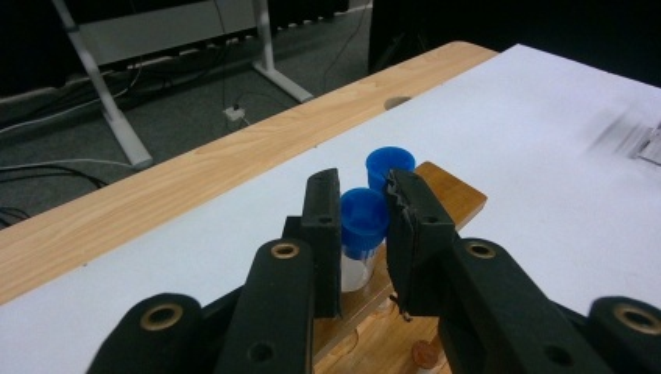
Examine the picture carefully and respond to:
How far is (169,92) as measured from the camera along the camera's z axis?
1633mm

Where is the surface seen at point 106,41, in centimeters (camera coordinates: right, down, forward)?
(-85.2, -55.8, 127.7)

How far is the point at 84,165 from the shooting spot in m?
1.245

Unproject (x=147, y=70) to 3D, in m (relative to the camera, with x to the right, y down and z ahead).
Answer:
(-0.963, -0.614, 1.768)

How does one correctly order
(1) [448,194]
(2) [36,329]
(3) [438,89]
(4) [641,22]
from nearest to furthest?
(1) [448,194] < (2) [36,329] < (3) [438,89] < (4) [641,22]

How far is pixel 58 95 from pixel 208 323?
2.047 metres

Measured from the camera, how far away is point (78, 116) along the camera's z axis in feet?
4.834

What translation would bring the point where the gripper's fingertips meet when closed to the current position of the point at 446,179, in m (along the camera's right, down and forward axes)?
(0.046, -0.011, 0.049)

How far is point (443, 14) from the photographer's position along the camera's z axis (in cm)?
127.0

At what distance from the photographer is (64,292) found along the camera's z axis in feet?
0.691

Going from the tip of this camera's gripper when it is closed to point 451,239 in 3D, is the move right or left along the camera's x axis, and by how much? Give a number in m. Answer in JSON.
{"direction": "right", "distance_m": 0.017}

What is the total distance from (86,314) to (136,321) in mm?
190

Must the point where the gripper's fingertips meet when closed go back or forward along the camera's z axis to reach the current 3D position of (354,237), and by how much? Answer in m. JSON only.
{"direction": "back", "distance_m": 0.024}

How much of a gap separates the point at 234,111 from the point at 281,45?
0.787m

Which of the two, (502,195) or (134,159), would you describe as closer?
(502,195)

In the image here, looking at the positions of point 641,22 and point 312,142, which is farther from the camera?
point 641,22

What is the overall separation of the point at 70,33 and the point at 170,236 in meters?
1.312

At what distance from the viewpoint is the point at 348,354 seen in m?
0.170

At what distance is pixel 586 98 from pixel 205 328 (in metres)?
0.485

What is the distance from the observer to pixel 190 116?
4.883ft

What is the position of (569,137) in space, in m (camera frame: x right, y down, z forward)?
(0.241, -0.050, 0.338)

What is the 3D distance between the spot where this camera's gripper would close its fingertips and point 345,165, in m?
0.190

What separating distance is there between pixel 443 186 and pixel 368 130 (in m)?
0.192

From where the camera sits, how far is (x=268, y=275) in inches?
2.49

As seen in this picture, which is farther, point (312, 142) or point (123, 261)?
point (312, 142)

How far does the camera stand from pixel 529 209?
0.874ft

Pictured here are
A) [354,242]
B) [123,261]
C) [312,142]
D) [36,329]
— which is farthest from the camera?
[312,142]
